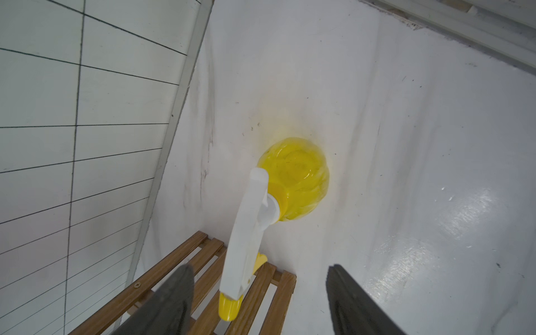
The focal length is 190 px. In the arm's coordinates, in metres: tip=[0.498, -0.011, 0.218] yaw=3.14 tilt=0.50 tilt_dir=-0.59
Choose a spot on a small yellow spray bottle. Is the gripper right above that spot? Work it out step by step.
Small yellow spray bottle: at (289, 178)
Spot straight below the gripper: (303, 205)
Gap right in the picture ≈ -0.015 m
Gap up in the picture ≈ 0.024 m
Picture right, in the arm's axes = (cos(yaw), sin(yaw)) = (cos(3.14), sin(3.14)) = (-1.000, 0.002)
Picture up, in the arm's axes = (-sin(yaw), cos(yaw)) = (-0.002, -1.000)
Move = gap right × picture right + gap up × picture up = -0.015 × (-1.000, 0.002) + 0.024 × (-0.002, -1.000) = (0.015, -0.024) m
New position = tip + move = (0.498, -0.011) + (0.015, -0.024) = (0.513, -0.035) m
Length of the move = √(0.015² + (-0.024)²) = 0.028 m
Lined up (within 0.02 m)? 0.028 ≥ 0.02, so no
